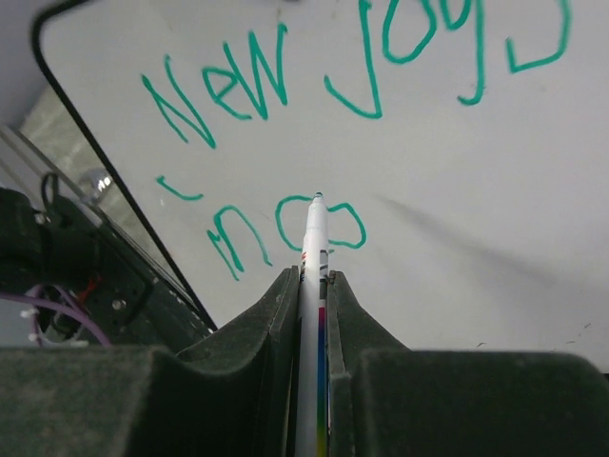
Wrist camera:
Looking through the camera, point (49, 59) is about 22.7 centimeters away.
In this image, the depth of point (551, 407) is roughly 3.0 centimeters.
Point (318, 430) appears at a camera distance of 8.6 centimeters.
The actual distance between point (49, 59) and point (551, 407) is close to 27.2 centimeters.
